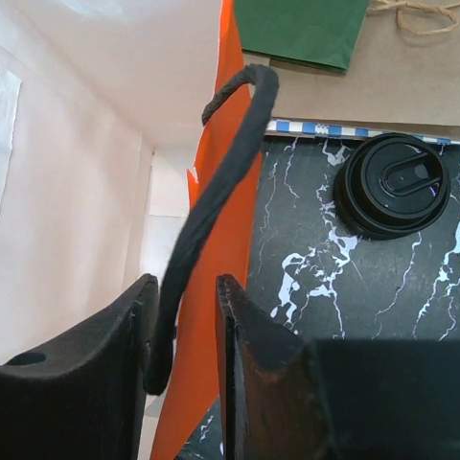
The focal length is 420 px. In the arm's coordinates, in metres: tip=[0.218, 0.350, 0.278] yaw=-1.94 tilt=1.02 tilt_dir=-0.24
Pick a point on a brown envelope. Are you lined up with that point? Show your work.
Brown envelope: pixel (420, 86)
Going straight down, the gripper lands at: (249, 288)
Offset right in the picture ≈ 0.152 m
Offset up in the picture ≈ 0.166 m
Picture right, in the arm's axes = (cos(yaw), sin(yaw)) = (cos(-1.94), sin(-1.94)) = (-0.361, -0.933)
Picture up, in the arm's axes = (-sin(yaw), cos(yaw)) = (0.933, -0.361)
Move = offset right × picture right + offset up × picture up = 0.152 × (-0.361, -0.933) + 0.166 × (0.933, -0.361) = (0.100, -0.202) m
Goal = tip + move = (0.218, 0.350) + (0.100, -0.202) = (0.318, 0.148) m
Length of the move = √(0.100² + (-0.202)²) = 0.225 m
Lined up (within 0.02 m)? 0.225 ≥ 0.02, so no
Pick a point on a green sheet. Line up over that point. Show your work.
Green sheet: pixel (304, 33)
Going straight down, the gripper lands at: (249, 288)
Offset right in the picture ≈ 0.059 m
Offset up in the picture ≈ 0.222 m
Picture right, in the arm's axes = (cos(yaw), sin(yaw)) = (cos(-1.94), sin(-1.94)) = (-0.361, -0.933)
Picture up, in the arm's axes = (-sin(yaw), cos(yaw)) = (0.933, -0.361)
Move = offset right × picture right + offset up × picture up = 0.059 × (-0.361, -0.933) + 0.222 × (0.933, -0.361) = (0.186, -0.135) m
Goal = tip + move = (0.218, 0.350) + (0.186, -0.135) = (0.404, 0.215) m
Length of the move = √(0.186² + (-0.135)²) = 0.230 m
Lined up already (within 0.02 m)? 0.230 ≥ 0.02, so no
